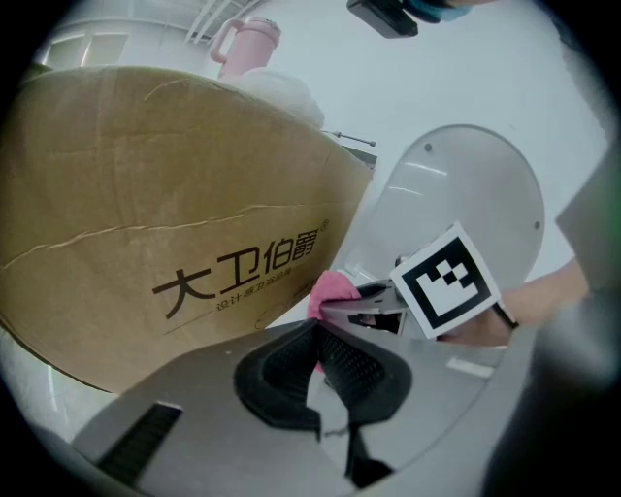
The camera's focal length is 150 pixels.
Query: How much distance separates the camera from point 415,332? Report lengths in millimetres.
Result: 99 mm
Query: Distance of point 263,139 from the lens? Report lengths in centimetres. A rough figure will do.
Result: 13 cm
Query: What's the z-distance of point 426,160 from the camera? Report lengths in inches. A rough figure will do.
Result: 8 in
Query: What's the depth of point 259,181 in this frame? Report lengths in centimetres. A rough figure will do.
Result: 17 cm
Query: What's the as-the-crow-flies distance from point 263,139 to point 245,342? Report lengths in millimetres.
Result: 183 mm
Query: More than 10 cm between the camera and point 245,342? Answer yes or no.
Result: no
